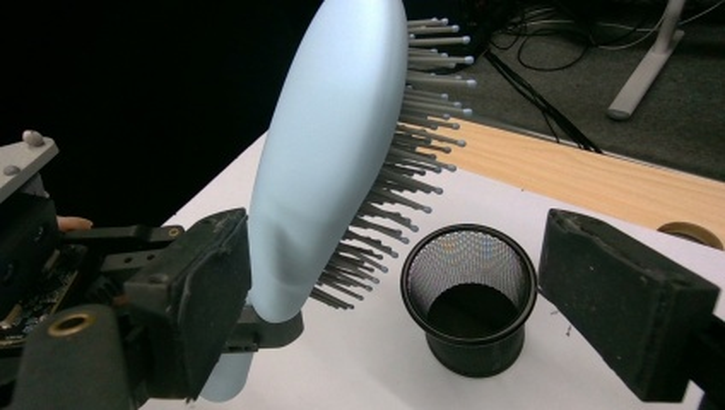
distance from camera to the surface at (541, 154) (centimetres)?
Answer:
45.2 cm from the camera.
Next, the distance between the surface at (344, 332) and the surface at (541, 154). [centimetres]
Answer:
Roughly 31.3 cm.
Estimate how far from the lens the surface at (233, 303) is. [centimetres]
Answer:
I'd say 8.0 cm.
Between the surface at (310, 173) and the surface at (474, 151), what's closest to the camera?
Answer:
the surface at (310, 173)
